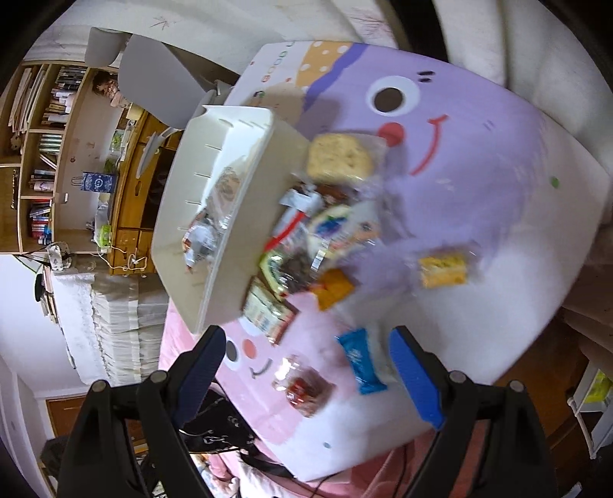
The distance from the camera to the surface at column 397, row 452 is 21.2cm.
The surface at column 211, row 85 is more remote from the camera than the surface at column 372, row 409 by 29.5cm.
As for the surface at column 186, row 398 and the surface at column 385, row 94, the farther away is the surface at column 385, row 94.
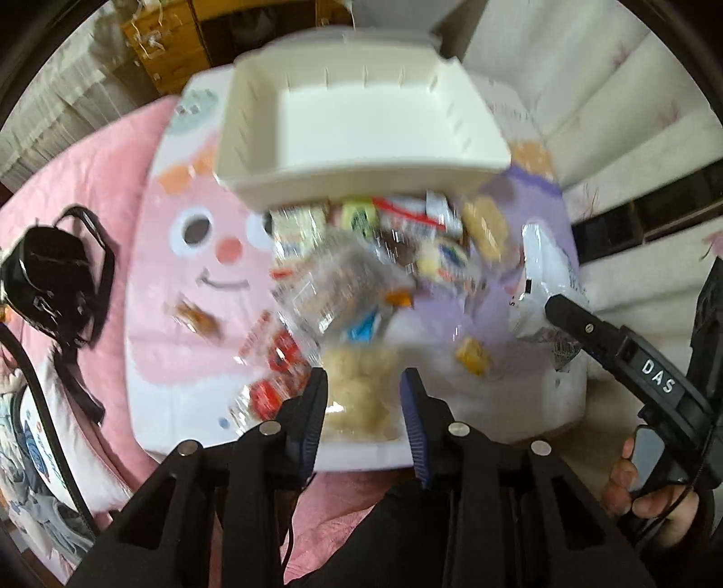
The distance from the camera to the surface at column 414, row 326 is 30.2cm.
The surface at column 588, row 278 is more remote from the camera than the surface at column 367, row 310 by 6.6cm.
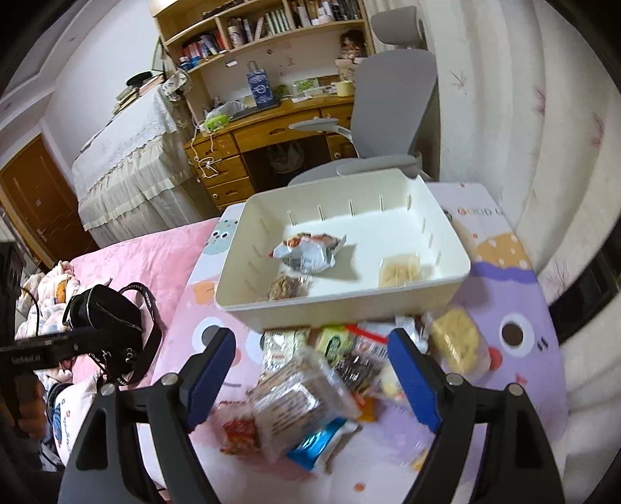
The distance from the camera to the surface at column 268, row 75 is 121.6cm.
The surface at column 150, row 132 is more remote from the camera than the surface at column 205, row 396 by 99.5cm.
